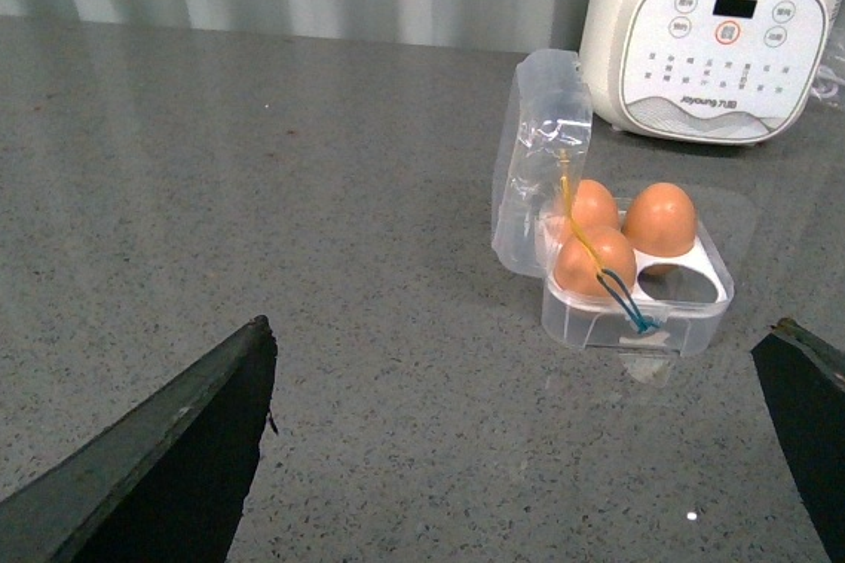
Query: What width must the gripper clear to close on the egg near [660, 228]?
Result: 4.0 centimetres
